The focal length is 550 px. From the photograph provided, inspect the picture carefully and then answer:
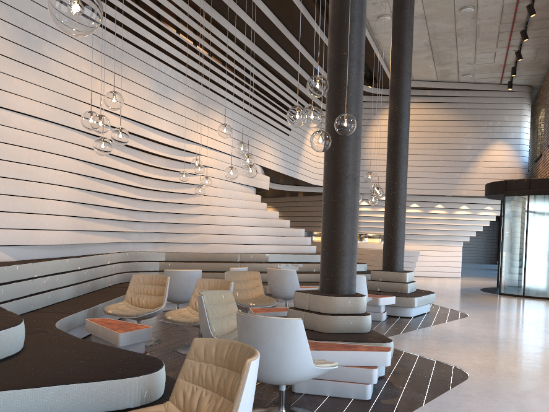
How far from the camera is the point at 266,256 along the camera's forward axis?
10.7 m

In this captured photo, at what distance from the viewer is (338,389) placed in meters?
4.26

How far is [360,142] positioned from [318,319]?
184 cm

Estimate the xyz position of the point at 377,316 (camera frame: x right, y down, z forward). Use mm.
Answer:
(1601, 1724, 8379)

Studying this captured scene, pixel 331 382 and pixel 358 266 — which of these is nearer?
pixel 331 382

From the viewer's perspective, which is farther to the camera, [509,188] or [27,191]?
[509,188]

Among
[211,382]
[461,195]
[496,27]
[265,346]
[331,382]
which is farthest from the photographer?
[461,195]

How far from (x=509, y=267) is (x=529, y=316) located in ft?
12.6

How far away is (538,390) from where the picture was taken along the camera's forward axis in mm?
4640

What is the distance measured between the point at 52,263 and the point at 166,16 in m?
4.63

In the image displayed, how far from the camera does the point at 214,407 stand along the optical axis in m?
2.51

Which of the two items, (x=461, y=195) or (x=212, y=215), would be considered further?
(x=461, y=195)

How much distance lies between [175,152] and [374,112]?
9.81 meters

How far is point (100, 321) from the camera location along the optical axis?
5371 mm

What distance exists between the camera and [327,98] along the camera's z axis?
18.5ft

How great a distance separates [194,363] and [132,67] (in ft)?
20.5

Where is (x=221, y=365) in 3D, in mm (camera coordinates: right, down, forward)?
(-258, 779, 2618)

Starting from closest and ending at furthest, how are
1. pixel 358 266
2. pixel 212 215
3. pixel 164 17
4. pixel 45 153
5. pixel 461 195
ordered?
pixel 45 153 < pixel 164 17 < pixel 212 215 < pixel 358 266 < pixel 461 195

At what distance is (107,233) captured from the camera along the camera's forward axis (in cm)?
833

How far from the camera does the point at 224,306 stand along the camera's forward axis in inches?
197

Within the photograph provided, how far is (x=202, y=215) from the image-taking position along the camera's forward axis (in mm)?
10254

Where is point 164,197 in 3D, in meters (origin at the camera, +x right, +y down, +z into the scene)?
(-1.93, -0.15, 9.63)

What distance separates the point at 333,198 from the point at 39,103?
3515mm
